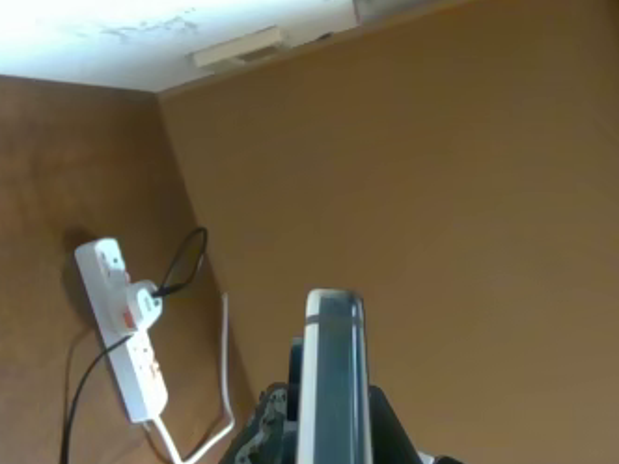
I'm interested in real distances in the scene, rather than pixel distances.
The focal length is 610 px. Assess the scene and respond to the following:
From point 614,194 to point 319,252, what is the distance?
0.480 m

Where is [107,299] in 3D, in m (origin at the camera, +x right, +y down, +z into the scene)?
(-0.216, 0.071, 0.663)

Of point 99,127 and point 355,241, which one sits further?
point 355,241

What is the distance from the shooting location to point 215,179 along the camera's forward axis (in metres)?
1.038

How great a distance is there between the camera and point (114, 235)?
2.495ft

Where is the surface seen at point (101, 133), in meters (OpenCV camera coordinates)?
(-0.271, -0.130, 0.799)

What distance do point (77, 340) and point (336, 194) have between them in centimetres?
49.8

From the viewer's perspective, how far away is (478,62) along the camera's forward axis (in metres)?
0.928

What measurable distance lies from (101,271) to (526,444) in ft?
2.482

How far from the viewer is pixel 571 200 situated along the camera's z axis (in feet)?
3.077

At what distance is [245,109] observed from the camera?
1007 mm

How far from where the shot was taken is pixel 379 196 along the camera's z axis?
3.246 ft

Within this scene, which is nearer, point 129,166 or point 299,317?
point 129,166

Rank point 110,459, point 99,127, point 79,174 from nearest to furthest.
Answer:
1. point 110,459
2. point 79,174
3. point 99,127

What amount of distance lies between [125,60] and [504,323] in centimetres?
70.4

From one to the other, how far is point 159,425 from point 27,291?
0.241 meters

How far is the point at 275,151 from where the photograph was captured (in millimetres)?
1009

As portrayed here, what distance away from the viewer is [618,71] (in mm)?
898

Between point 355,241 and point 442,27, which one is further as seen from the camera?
point 355,241

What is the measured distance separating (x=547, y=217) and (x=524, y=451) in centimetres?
40.1

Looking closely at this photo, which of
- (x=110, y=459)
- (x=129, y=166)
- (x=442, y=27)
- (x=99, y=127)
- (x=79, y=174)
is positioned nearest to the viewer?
(x=110, y=459)

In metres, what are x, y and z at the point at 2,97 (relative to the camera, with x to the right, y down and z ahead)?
(-0.304, -0.134, 0.607)

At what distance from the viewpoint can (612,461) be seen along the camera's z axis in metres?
0.996
